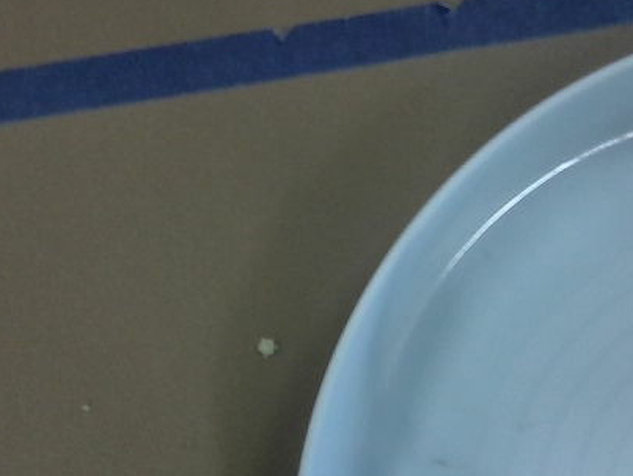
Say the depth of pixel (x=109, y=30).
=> Pixel (x=109, y=30) sits about 14.1 centimeters away.
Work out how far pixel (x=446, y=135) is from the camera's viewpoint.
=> 14.3 centimeters, roughly.
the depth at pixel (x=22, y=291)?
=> About 14.2 centimeters from the camera.
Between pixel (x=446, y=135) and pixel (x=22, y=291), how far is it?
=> roughly 8.7 centimeters
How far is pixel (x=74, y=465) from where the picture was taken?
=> 14.4 centimeters.
